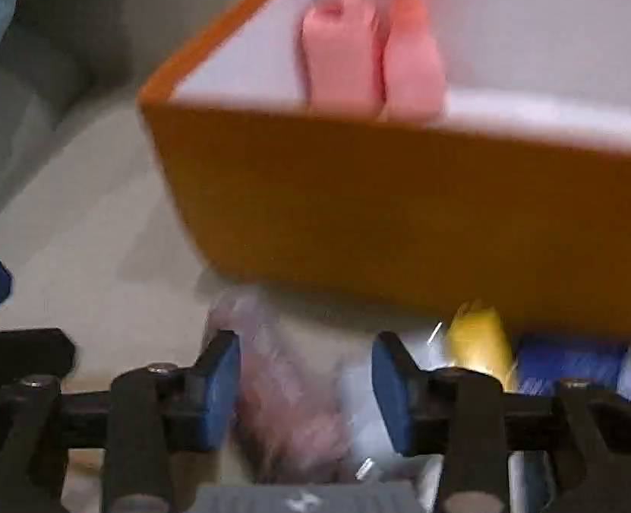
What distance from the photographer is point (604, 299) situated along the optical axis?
207mm

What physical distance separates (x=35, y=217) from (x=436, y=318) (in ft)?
0.988

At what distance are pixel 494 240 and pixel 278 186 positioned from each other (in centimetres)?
8.9

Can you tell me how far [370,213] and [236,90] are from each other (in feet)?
0.430

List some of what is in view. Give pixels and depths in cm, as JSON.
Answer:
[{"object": "box", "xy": [471, 214], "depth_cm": 20.2}, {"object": "blue packet", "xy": [605, 357], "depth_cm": 22.5}]

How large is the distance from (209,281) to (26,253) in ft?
0.504

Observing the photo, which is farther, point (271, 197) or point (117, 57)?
point (117, 57)

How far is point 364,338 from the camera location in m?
0.276

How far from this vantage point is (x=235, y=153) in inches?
8.96

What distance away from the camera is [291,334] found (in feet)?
0.940

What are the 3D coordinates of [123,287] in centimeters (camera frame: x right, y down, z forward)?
(-11.5, 2.0, 33.0)

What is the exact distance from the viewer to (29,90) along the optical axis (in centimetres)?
48.5

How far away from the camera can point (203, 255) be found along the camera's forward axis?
0.976ft

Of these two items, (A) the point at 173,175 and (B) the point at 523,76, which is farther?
(B) the point at 523,76

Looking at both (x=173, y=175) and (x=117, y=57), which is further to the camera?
(x=117, y=57)

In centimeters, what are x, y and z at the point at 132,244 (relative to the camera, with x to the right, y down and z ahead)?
(-11.7, -0.7, 35.1)

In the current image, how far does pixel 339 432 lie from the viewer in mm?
206

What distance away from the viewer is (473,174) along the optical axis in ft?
0.618
